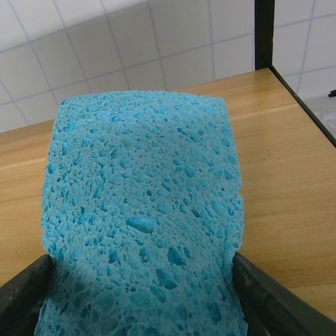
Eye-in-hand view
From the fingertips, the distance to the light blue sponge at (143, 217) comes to 0.8 in.
